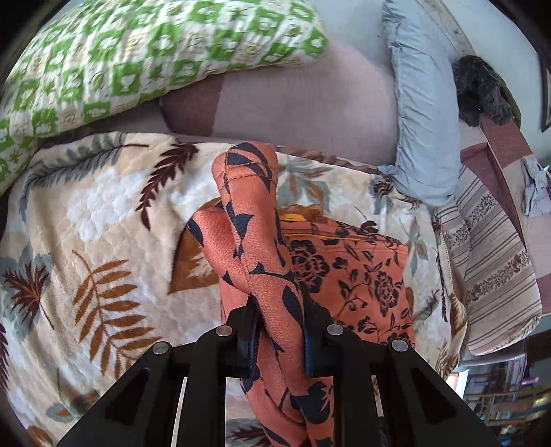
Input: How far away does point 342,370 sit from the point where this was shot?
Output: 5.7 cm
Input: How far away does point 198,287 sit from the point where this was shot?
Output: 23.1 cm
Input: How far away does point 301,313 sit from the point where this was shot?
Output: 8.9 cm
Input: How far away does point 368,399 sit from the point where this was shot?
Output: 4.4 cm
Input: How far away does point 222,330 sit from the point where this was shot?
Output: 7.7 cm
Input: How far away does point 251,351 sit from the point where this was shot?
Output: 7.3 cm
